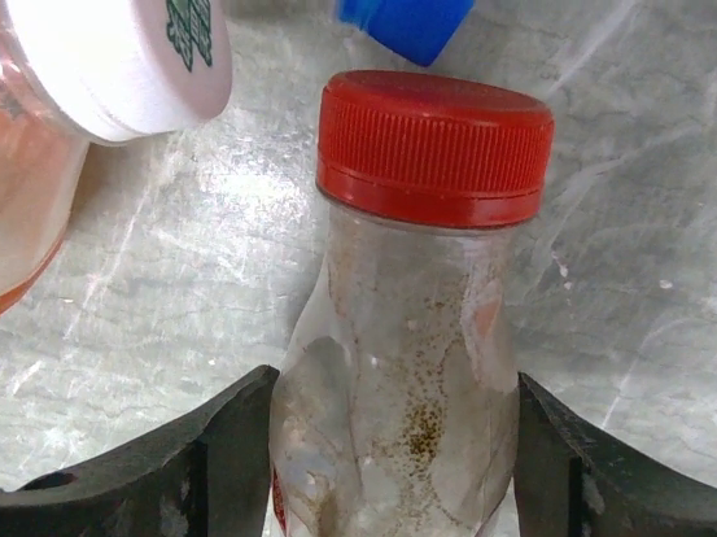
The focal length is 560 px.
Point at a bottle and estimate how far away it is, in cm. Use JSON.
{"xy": [392, 431], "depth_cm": 11.1}
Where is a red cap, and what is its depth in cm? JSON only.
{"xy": [434, 143], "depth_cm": 9.4}
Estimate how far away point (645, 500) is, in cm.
6.7
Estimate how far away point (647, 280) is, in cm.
14.3
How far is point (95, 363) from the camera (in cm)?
16.8
